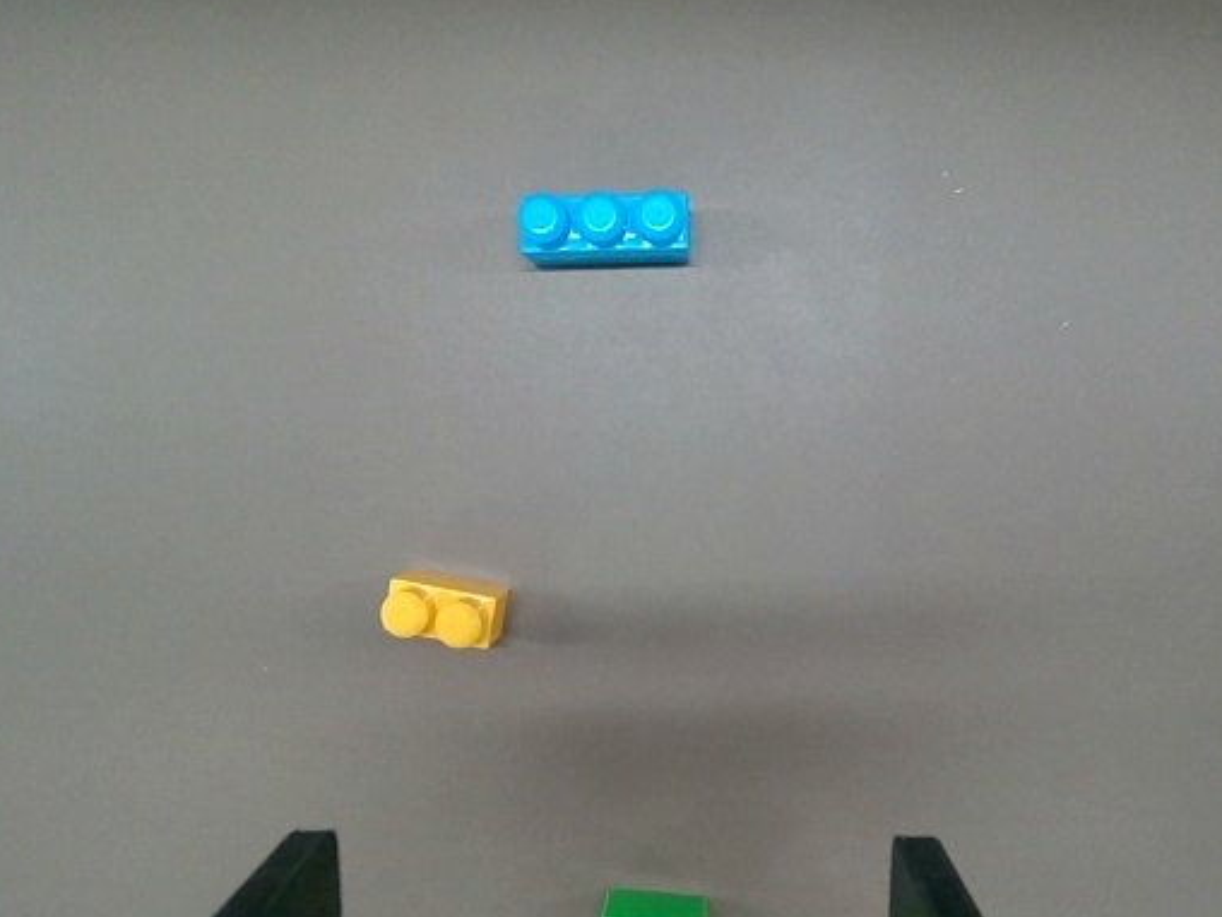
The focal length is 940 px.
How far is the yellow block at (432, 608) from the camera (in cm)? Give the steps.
Physical size ≈ 6.8 cm
Edge pixels: (385, 600), (503, 620)
Size in pixels = √((503 - 385)² + (620 - 600)²) = 120 px
Depth = focal length × physical size / size in pixels = 940 × 6.8 / 120 = 53.3 cm
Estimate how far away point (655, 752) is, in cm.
58.0
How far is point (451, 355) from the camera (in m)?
0.561
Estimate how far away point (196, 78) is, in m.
0.548
